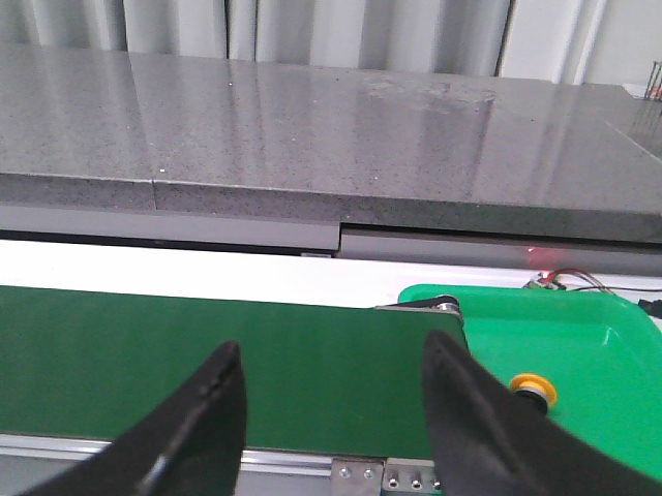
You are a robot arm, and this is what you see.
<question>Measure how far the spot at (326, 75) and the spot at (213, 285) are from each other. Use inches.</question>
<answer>23.9 in.</answer>
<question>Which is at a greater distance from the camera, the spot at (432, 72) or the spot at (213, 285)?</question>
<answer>The spot at (432, 72).</answer>
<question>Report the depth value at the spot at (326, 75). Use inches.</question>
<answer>41.0 in.</answer>
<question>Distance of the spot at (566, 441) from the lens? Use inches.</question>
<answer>2.8 in.</answer>
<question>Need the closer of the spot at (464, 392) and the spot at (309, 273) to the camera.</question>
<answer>The spot at (464, 392).</answer>
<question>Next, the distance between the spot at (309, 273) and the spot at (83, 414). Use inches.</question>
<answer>12.5 in.</answer>
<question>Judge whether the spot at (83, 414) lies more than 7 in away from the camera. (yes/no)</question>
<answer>Yes.</answer>
